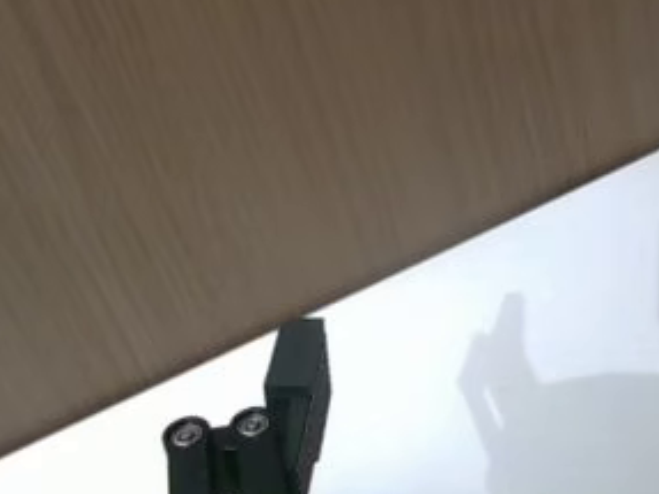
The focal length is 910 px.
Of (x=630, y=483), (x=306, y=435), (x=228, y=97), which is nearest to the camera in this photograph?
(x=306, y=435)

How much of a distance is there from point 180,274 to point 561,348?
0.162 meters

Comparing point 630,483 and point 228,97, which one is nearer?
point 630,483

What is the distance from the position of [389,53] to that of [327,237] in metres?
0.087

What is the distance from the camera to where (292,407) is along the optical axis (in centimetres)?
17.1

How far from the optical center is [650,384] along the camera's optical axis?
318 millimetres

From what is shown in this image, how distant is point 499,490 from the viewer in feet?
0.999

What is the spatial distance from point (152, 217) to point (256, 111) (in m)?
0.059

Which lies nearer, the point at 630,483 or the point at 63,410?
the point at 630,483

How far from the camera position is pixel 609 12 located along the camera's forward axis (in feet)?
1.326

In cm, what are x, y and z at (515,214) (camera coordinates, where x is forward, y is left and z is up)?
(43.9, -9.2, 1.6)

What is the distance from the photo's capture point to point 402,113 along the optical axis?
0.395m

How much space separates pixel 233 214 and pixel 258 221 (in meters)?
0.011

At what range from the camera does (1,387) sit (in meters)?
0.395

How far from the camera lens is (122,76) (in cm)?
35.0

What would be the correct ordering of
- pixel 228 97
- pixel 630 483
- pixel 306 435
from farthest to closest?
pixel 228 97
pixel 630 483
pixel 306 435

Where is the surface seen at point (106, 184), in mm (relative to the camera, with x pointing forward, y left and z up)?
(369, 85, 25)

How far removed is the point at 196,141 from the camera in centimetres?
37.1

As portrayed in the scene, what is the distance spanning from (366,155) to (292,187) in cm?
3.5

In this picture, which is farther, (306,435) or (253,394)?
(253,394)

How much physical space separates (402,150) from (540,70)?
75mm

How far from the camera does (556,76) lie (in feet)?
1.349

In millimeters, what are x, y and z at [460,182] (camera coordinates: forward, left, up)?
(421, -62, 30)
